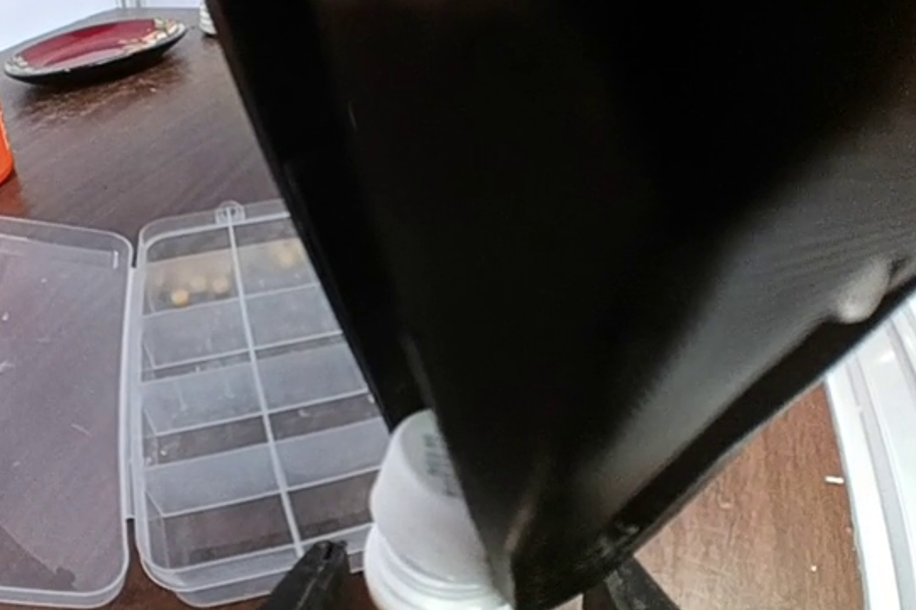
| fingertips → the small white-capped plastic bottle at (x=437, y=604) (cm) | 2.3 |
